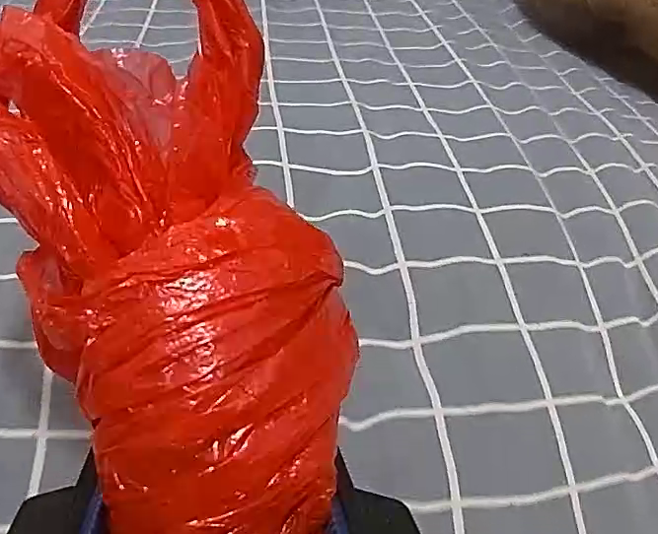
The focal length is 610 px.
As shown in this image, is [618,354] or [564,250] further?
[564,250]

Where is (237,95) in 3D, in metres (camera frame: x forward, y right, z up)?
(0.104, -0.016, 0.031)

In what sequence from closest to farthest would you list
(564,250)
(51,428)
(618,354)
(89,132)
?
(89,132) → (51,428) → (618,354) → (564,250)

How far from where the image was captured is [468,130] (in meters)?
0.373

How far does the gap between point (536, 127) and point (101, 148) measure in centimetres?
35.4

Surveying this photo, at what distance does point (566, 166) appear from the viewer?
0.359 m

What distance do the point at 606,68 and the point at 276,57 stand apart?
308 mm

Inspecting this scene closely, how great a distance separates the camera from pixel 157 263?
0.295 feet

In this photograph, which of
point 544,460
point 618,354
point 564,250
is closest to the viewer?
point 544,460

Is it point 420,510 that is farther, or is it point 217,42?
point 420,510

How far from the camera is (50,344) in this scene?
98mm

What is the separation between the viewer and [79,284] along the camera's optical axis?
0.092 m

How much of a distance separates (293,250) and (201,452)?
0.034 meters

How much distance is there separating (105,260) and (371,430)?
0.464ft

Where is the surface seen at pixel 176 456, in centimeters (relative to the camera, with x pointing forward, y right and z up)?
(8.3, -2.2, -2.8)

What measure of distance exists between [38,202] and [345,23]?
0.452 m

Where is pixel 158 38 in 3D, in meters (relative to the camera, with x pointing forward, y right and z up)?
(0.438, -0.127, 0.180)

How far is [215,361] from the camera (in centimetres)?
8.6

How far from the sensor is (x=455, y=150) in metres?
0.353

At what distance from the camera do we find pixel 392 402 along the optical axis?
0.725ft

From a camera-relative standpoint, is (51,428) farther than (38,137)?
Yes

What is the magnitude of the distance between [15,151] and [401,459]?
160mm

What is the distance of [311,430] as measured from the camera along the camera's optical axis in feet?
0.296
